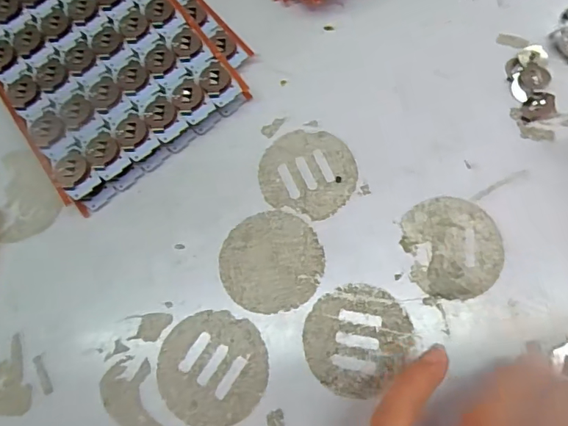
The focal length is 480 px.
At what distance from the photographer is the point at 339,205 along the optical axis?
0.264 metres

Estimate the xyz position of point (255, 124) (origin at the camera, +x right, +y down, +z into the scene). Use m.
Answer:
(-0.017, -0.052, 0.281)

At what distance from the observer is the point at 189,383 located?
0.792 feet

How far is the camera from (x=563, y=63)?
0.277 metres

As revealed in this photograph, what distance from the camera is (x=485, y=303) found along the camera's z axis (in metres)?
0.243

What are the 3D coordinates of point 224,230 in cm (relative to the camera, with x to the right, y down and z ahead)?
(-3.2, 0.9, 26.5)

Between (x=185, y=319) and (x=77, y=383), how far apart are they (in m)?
0.060

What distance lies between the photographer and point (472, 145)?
0.885ft

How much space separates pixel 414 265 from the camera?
25.1 centimetres

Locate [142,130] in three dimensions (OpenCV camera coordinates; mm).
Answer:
(-77, -46, 264)

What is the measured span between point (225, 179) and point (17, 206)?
0.391ft

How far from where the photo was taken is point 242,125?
282 mm

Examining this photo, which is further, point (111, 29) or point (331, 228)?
point (111, 29)

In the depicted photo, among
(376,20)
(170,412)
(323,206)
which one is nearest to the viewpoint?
(170,412)

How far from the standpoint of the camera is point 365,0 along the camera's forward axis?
30.3 centimetres

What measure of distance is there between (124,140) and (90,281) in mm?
78

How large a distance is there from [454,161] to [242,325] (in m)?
0.146

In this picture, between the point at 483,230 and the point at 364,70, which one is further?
the point at 364,70

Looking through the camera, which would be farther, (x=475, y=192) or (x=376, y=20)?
(x=376, y=20)

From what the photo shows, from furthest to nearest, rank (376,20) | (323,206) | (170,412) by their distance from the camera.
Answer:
(376,20) → (323,206) → (170,412)

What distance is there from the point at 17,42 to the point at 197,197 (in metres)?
0.146

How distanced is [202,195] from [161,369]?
0.307 feet

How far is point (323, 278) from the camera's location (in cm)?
25.2
